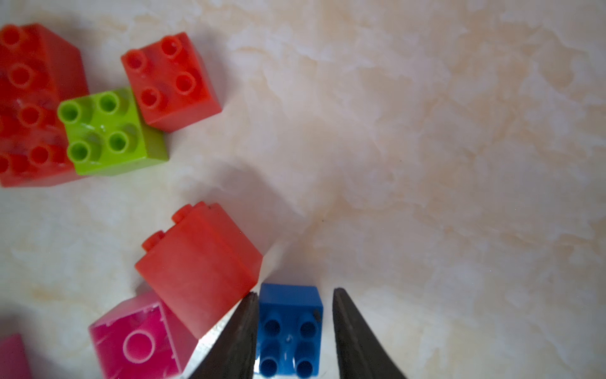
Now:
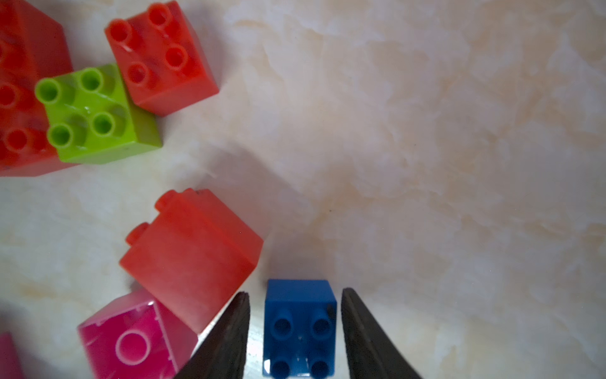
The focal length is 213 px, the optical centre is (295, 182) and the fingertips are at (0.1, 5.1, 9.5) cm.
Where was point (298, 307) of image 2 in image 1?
[288, 310]
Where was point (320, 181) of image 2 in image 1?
[313, 194]
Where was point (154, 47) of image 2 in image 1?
[165, 73]
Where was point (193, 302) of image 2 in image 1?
[197, 309]
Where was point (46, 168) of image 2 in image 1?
[61, 180]
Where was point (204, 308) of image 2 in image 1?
[206, 316]
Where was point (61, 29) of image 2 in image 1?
[79, 52]
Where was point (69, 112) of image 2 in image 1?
[86, 130]
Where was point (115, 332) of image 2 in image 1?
[123, 332]
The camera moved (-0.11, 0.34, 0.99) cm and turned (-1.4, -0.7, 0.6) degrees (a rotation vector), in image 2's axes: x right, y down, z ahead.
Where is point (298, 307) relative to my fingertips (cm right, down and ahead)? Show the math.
Match in image 1: (288, 310)
Lens distortion: small
With the camera's turn undone = (288, 310) rotated by (1.4, 0.7, -0.6) degrees = (292, 303)
Shift in x = 292 − 298 = -6 px, too small to triangulate
Depth ≈ 8.9 cm
Right of the camera ≈ 0.2 cm
Down from the camera ≈ 4.9 cm
Offset = (right, down, depth) − fingertips = (0.2, 4.9, 8.9) − (0.1, 5.1, 9.5) = (0.1, -0.2, -0.6) cm
Between the fingers? yes
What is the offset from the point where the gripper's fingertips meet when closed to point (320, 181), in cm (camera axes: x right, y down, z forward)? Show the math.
Match in image 1: (313, 194)
Lens distortion: small
With the camera's turn undone = (313, 194) rotated by (1.4, 0.7, -0.6) degrees = (316, 189)
Shift in y = 189 − 181 = 8 px, too small to triangulate
Depth ≈ 11.3 cm
Right of the camera = (x − centre x) × depth ÷ focal length = (320 − 295) × 11.3 ÷ 213 = 1.3 cm
Down from the camera = (y − centre y) × depth ÷ focal length = (181 − 182) × 11.3 ÷ 213 = -0.1 cm
Offset = (right, down, depth) − fingertips = (1.3, -0.1, 11.3) − (0.1, 5.1, 9.5) = (1.2, -5.2, 1.8) cm
Between the fingers? no
